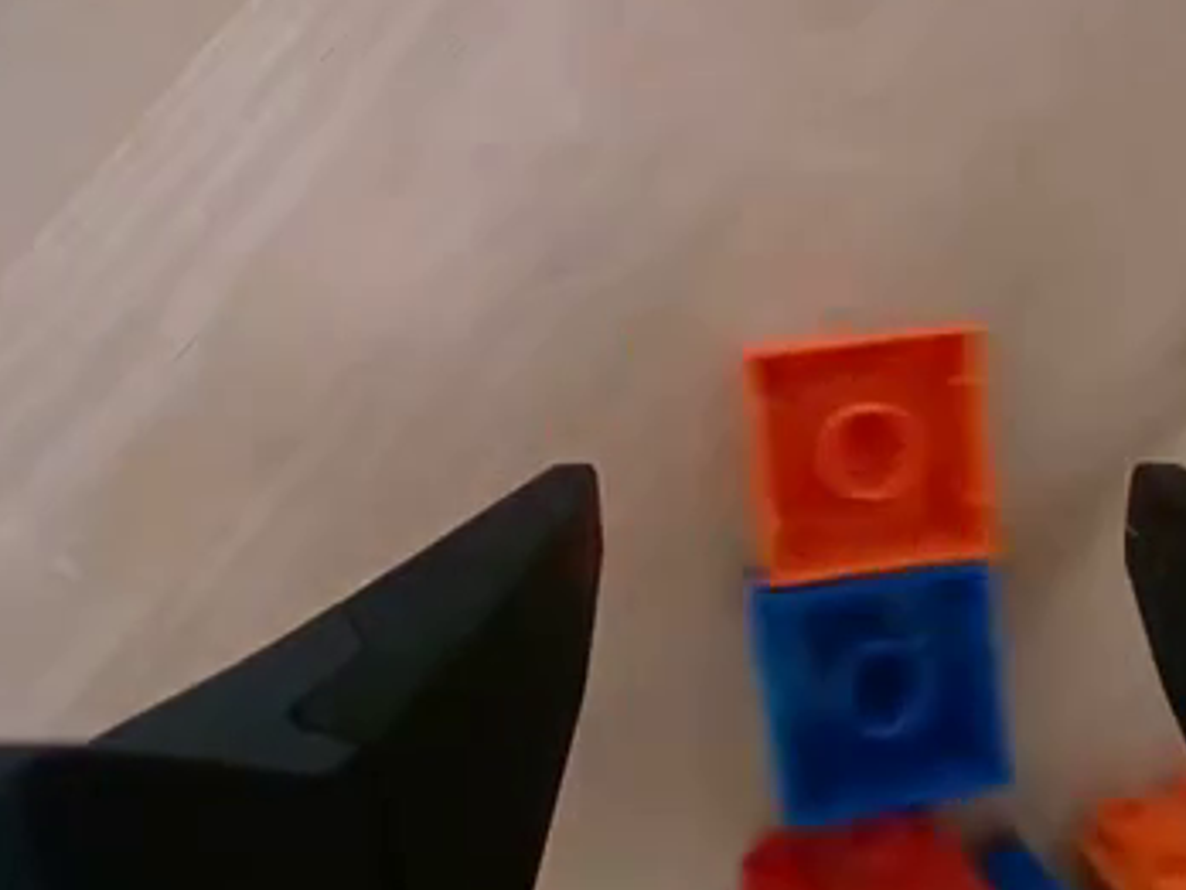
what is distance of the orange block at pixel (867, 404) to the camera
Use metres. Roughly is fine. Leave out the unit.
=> 0.16
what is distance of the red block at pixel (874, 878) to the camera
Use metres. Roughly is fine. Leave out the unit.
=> 0.16
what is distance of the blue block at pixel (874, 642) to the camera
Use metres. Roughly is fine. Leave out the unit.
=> 0.16
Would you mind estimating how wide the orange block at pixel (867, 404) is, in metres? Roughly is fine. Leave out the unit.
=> 0.03
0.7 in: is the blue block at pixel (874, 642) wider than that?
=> yes
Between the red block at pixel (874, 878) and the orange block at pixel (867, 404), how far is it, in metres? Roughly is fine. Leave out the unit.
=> 0.07
